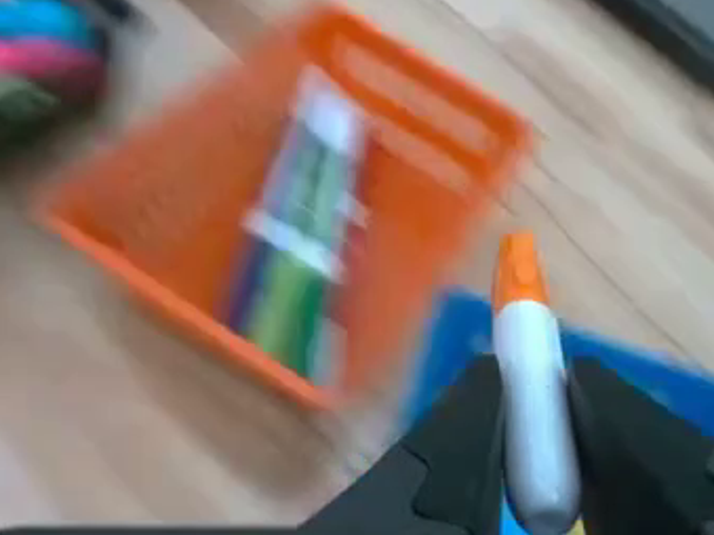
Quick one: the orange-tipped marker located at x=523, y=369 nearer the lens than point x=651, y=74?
Yes.
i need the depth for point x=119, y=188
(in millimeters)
251mm.
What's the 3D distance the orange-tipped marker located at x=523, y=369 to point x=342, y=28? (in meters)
0.235m.
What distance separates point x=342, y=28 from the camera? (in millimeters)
300mm.
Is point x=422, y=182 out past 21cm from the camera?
Yes.
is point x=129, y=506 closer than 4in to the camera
No.
